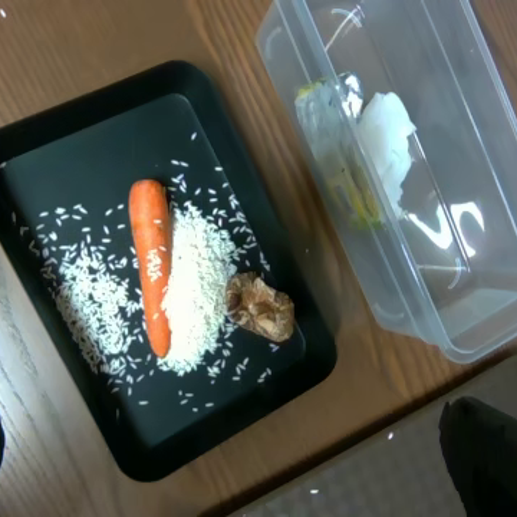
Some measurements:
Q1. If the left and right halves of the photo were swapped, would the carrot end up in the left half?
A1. no

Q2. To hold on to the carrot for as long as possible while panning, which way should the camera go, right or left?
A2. left

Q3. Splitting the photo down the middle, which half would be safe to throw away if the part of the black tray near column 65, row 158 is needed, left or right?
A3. right

